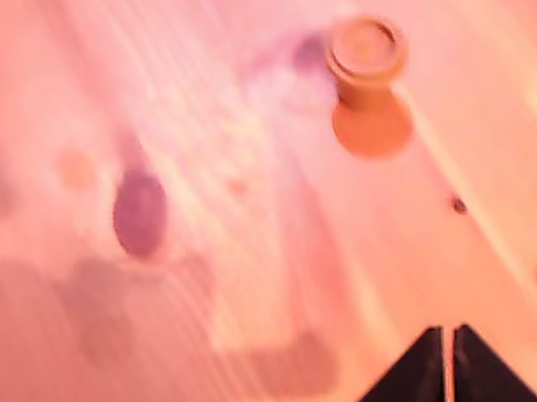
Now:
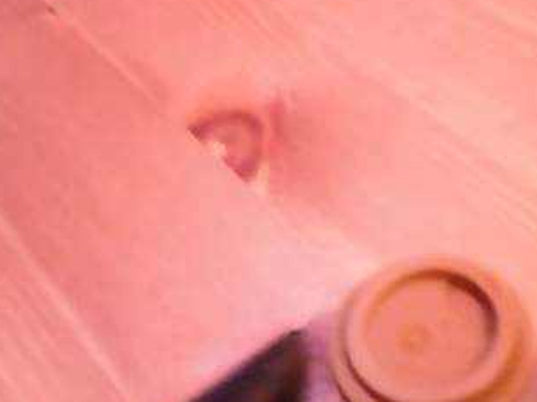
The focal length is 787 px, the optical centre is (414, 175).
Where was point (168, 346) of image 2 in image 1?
[246, 22]
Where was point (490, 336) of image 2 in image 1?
[390, 54]
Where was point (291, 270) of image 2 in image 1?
[310, 0]
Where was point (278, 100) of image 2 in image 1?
out of view
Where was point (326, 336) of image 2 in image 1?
[321, 38]
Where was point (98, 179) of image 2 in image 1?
out of view
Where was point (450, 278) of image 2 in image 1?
[381, 27]
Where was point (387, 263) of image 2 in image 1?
[359, 10]
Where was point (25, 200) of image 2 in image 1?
out of view
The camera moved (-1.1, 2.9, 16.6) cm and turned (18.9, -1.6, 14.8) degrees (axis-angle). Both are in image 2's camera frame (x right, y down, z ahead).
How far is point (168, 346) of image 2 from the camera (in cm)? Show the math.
Match in image 1: (246, 22)
Lens distortion: small
With the camera's turn undone = (246, 22) rotated by (-18.9, 1.6, -14.8) degrees = (269, 326)
Disparity in x = 269 − 168 = 101 px
Pixels from centre = 269 − 414 = -145 px
Depth = (focal length × move right − pixels from centre × move ahead) / disparity = (787 × (-1.1) − (-145) × 16.6) / 101 = (-865.7 − (-2407)) / 101 = 1541.3 / 101 = 15.3 cm
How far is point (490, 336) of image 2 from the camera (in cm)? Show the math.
Match in image 1: (390, 54)
Lens distortion: small
With the camera's turn undone = (390, 54) rotated by (-18.9, 1.6, -14.8) degrees = (415, 321)
Disparity in x = 415 − 490 = -75 px
Pixels from centre = 415 − 414 = 1 px
Depth = (focal length × move right − pixels from centre × move ahead) / disparity = (787 × (-1.1) − 1 × 16.6) / (-75) = (-865.7 − 16.6) / (-75) = -882.3 / (-75) = 11.8 cm
